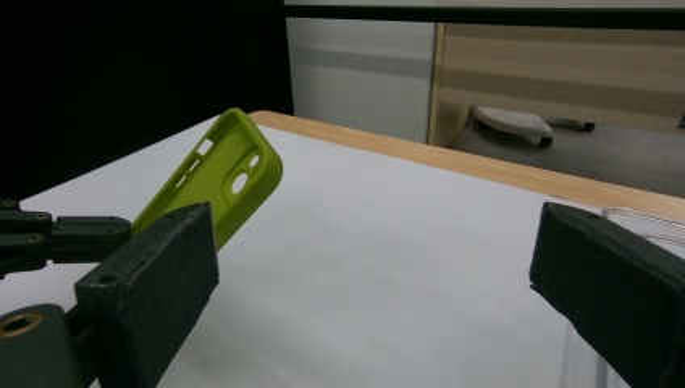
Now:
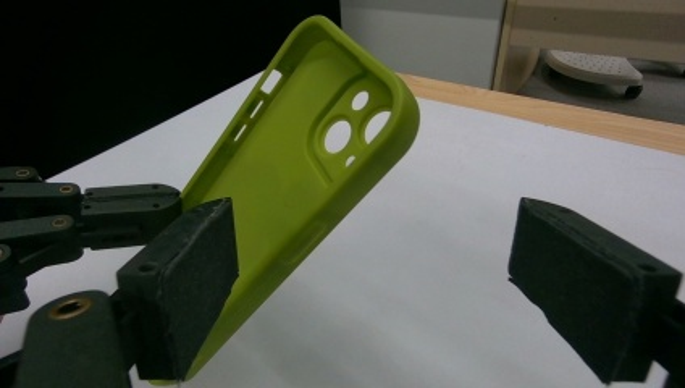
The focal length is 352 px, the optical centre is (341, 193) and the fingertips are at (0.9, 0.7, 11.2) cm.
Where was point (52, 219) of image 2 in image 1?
[28, 235]
